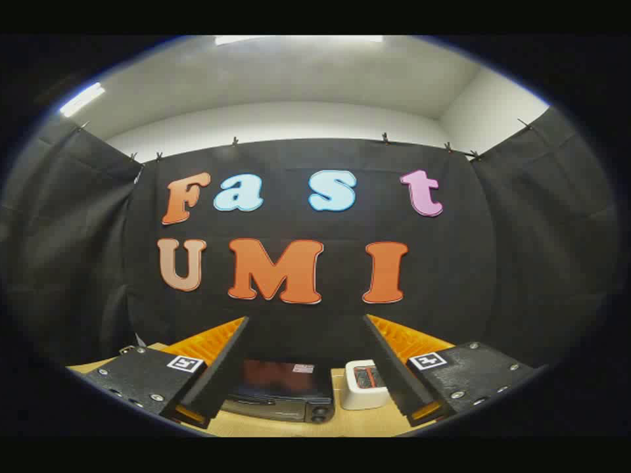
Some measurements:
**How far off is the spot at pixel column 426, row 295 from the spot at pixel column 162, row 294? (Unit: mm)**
About 1146 millimetres, straight-line.

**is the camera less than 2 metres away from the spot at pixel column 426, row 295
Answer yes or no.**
yes

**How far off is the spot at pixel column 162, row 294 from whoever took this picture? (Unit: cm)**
About 78.0 centimetres from the camera.

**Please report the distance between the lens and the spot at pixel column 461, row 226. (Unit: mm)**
That's 794 millimetres.

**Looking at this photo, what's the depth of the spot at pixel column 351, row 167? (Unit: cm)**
Somewhere near 84.0 centimetres.

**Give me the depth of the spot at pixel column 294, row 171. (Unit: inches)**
Maybe 32.7 inches.

